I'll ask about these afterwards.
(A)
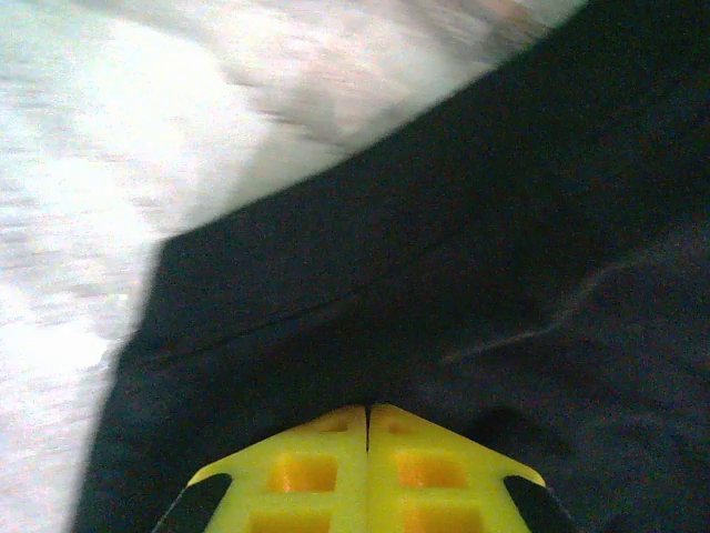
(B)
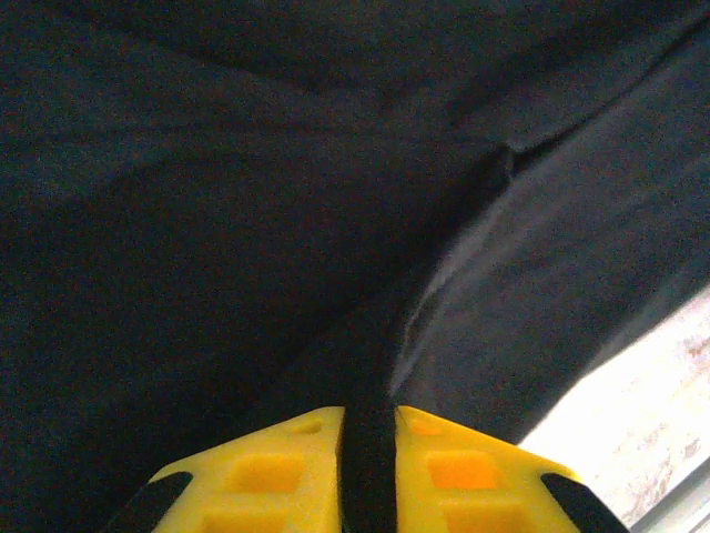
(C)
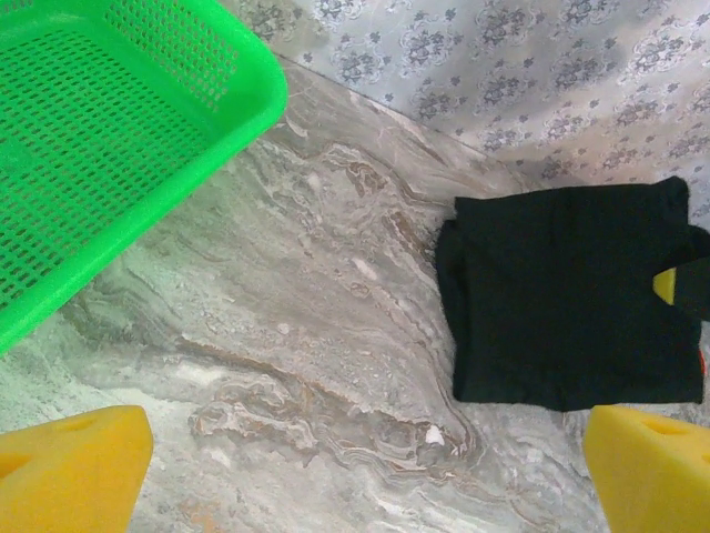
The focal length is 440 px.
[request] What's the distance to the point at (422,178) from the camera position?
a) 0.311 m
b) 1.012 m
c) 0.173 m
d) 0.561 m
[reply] d
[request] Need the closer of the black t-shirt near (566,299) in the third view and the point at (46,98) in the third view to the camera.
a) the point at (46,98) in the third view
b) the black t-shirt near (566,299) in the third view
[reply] a
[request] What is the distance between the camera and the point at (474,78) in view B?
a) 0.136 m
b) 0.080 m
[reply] a
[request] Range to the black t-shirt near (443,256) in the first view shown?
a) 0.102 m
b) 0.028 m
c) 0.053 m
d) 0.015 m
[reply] a
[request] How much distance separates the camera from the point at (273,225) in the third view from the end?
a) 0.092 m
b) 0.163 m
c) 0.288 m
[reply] a
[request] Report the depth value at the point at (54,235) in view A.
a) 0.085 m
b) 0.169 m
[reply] a
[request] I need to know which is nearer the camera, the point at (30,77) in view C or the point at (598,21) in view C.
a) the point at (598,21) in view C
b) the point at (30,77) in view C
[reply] b
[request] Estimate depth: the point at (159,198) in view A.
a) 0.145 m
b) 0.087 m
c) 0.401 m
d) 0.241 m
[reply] b
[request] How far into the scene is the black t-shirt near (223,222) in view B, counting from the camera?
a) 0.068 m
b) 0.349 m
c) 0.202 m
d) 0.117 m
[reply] d
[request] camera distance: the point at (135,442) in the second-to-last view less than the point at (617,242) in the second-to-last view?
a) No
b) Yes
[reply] b
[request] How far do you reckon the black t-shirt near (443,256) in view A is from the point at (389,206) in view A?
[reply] 0.018 m
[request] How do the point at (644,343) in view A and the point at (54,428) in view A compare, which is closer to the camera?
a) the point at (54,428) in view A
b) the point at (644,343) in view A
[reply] a
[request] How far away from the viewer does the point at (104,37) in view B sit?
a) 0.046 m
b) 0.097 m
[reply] b
